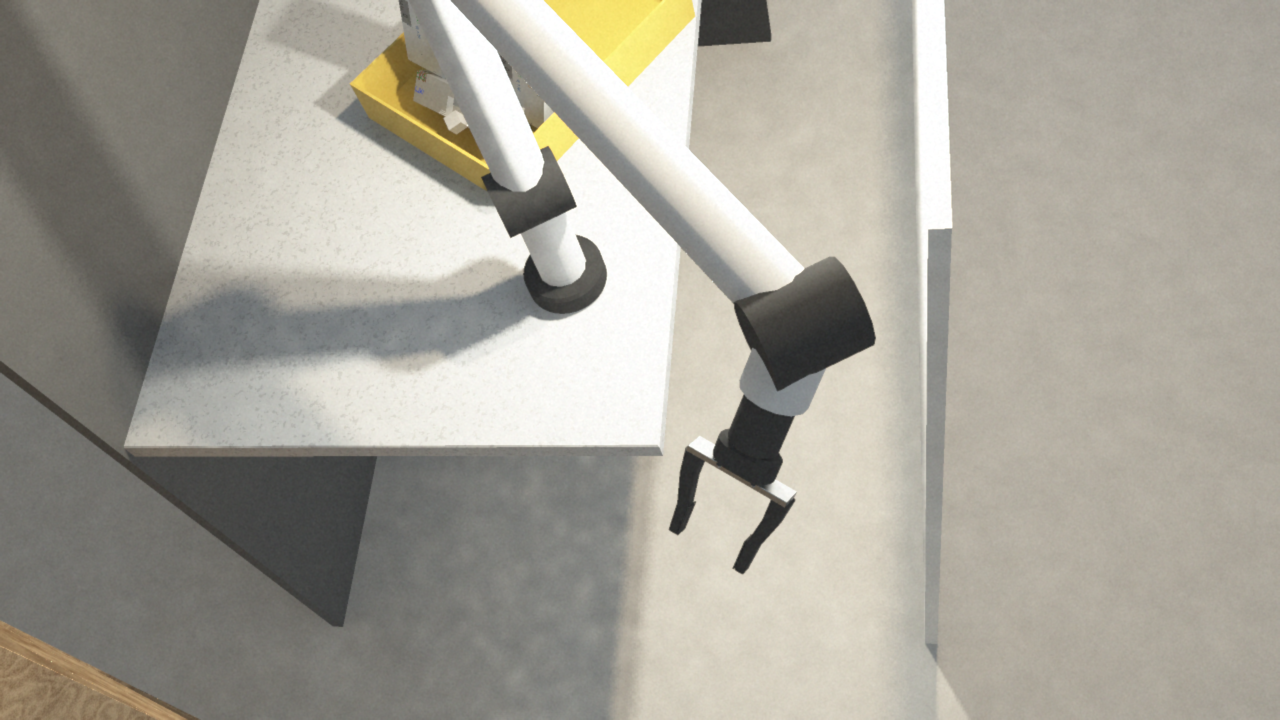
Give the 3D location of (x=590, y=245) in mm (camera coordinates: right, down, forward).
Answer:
(-64, -147, 1645)

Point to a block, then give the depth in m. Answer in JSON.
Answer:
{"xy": [455, 122], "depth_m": 1.743}

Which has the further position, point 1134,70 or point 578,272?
point 1134,70

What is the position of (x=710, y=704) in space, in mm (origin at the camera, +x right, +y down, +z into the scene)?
(117, 570, 2114)

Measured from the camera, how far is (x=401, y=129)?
5.946 ft

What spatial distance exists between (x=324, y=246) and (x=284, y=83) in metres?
0.330

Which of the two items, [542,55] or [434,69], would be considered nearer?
[542,55]

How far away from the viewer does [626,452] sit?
5.086 feet

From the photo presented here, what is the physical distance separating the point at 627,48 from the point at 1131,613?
3.941 ft

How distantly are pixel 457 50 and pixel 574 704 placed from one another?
1233 millimetres

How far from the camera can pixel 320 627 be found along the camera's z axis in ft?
7.599

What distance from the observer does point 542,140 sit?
1717 mm

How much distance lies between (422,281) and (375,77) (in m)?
0.339

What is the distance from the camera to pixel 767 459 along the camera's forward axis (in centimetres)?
107.6

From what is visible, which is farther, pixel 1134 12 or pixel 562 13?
pixel 1134 12

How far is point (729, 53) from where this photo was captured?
109.98 inches

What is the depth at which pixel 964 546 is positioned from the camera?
216.2 cm

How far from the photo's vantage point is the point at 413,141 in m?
1.818
